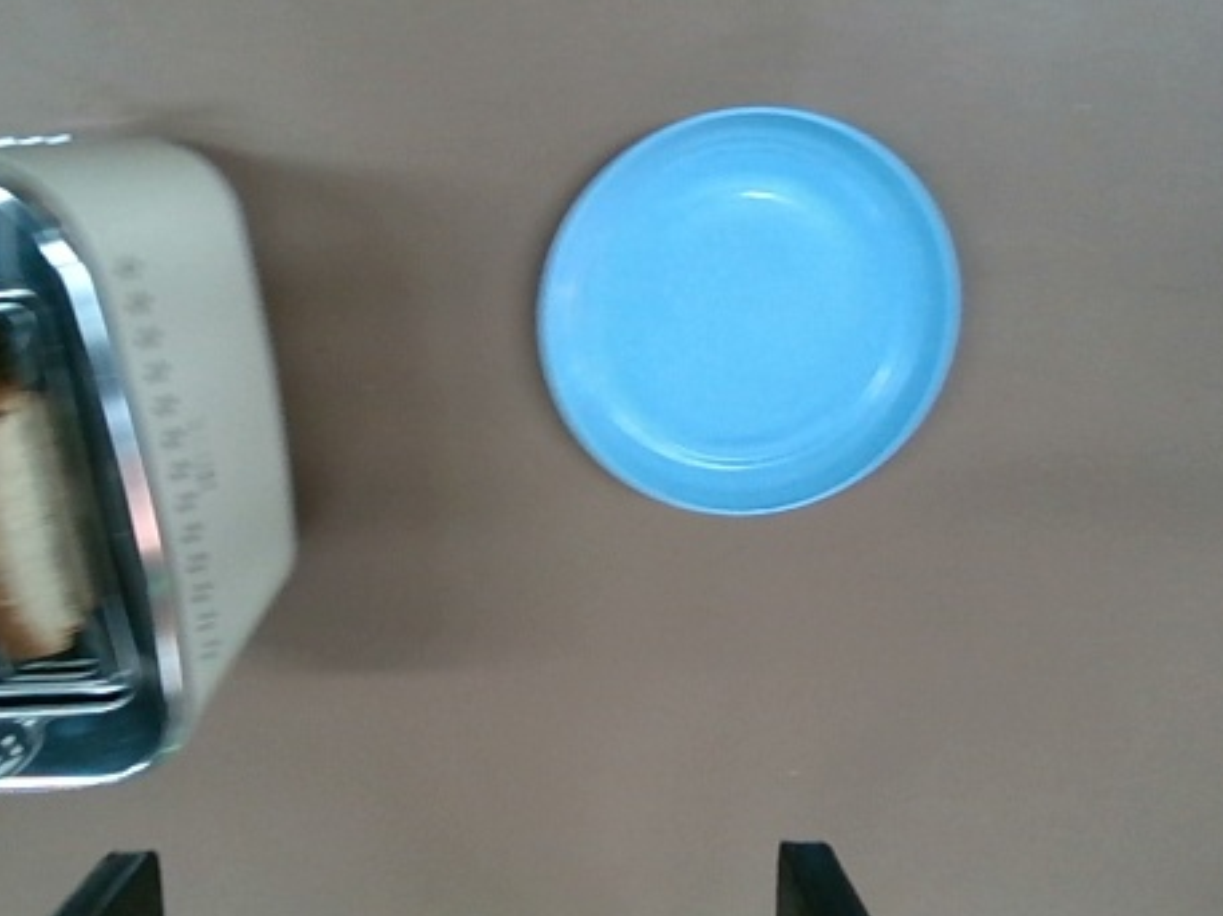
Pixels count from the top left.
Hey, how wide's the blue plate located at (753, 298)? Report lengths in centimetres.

Something like 20.2 centimetres.

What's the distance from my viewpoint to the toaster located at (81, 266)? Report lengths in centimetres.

About 34.7 centimetres.

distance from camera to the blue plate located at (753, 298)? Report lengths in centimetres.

Estimated at 50.9 centimetres.

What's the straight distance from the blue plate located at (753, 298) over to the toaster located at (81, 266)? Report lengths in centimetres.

Roughly 30.5 centimetres.

